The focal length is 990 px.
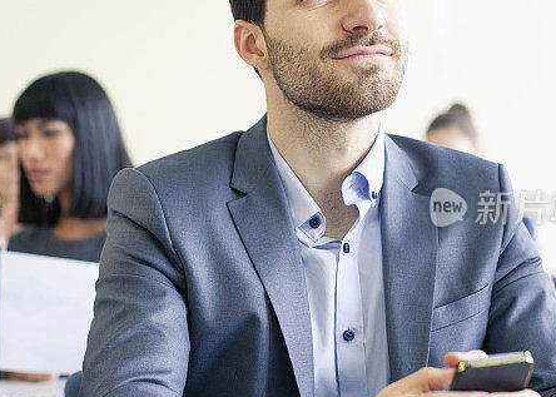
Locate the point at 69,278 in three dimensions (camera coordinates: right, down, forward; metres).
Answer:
(-0.52, 0.20, 2.45)

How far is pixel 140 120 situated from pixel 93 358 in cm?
429

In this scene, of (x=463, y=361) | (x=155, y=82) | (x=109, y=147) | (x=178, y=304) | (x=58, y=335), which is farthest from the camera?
(x=155, y=82)

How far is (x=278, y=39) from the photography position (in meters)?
1.77

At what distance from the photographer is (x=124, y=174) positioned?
166 cm

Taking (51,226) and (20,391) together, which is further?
(51,226)

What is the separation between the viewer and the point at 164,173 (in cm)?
166

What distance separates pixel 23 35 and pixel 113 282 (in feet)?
13.9

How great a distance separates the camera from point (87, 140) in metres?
3.42

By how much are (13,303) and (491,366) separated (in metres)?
1.64

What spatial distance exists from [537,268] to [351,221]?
319mm

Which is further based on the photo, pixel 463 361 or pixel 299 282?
pixel 299 282

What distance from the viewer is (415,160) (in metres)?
1.82

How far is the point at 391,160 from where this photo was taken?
1.77m

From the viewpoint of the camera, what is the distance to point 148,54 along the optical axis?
5.62m

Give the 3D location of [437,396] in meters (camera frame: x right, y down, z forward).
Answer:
(0.18, 0.22, 1.10)

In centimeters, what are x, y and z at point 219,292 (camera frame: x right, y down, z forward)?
(-9, 15, 155)

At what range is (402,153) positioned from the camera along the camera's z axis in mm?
1817

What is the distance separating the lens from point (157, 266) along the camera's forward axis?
5.07ft

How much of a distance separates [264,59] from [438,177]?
0.39 meters

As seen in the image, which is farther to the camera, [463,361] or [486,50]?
[486,50]

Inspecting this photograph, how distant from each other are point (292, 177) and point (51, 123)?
188 centimetres

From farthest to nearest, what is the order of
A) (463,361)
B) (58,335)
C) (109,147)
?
(109,147)
(58,335)
(463,361)
